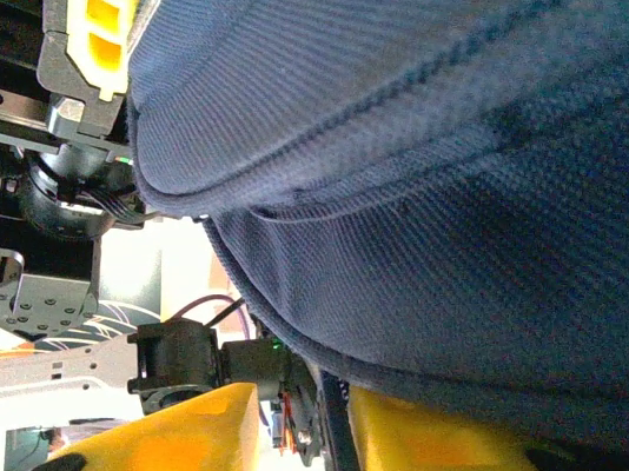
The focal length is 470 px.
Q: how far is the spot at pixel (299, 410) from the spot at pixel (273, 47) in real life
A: 39.5 cm.
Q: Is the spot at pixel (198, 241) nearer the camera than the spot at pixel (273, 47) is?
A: Nope.
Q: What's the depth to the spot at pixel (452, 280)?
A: 6.7 cm.
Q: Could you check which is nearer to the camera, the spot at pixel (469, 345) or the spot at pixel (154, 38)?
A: The spot at pixel (469, 345).
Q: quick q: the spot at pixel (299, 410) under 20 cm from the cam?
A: Nope.
